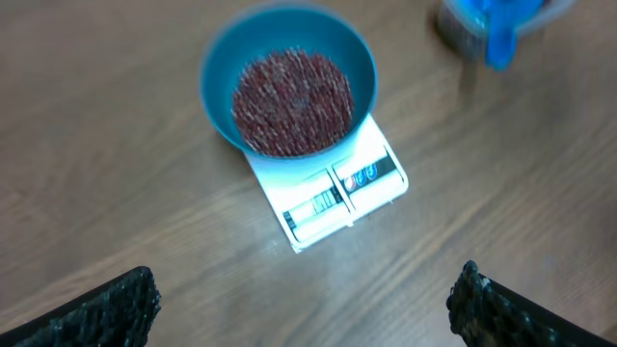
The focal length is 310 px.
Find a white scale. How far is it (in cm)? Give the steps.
Pixel: (324, 188)
Edges: (271, 204), (388, 146)
Apparent size = sqrt((388 - 271)**2 + (204 - 146)**2) = 131 px
Physical size ~ 15.3 cm
Distance from the camera = focal length * physical size / apparent size = 310 * 15.3 / 131 = 36.2 cm
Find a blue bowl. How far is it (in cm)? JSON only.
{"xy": [280, 27], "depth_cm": 33.8}
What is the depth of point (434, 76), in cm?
42.0
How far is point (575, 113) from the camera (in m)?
0.409
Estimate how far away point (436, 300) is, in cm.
34.3
